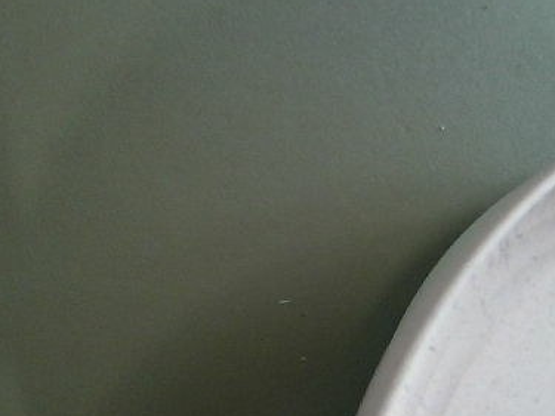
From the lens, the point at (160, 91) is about 8.0 inches away.
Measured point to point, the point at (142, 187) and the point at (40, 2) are 2.3 inches apart.
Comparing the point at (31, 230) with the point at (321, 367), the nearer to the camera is the point at (31, 230).
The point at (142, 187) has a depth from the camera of 8.1 inches.
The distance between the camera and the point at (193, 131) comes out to 8.2 inches.
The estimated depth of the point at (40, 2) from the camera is 7.5 inches.
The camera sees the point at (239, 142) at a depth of 8.5 inches.
